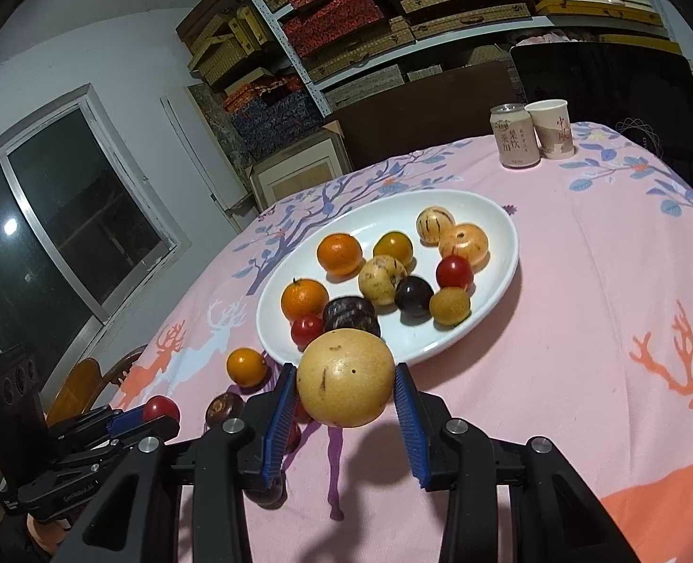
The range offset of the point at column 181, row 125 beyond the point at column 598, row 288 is 111.9 centimetres.
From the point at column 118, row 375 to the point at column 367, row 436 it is 96.6 centimetres.
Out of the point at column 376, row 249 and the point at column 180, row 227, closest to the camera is the point at column 376, row 249.
